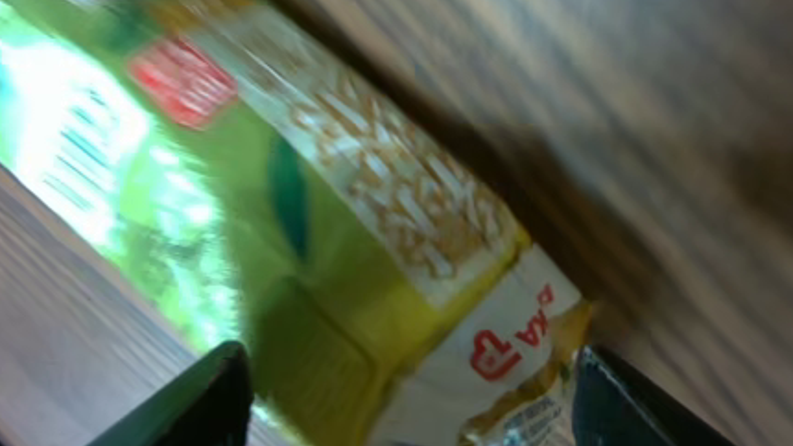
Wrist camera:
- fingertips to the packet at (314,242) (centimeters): 2.7
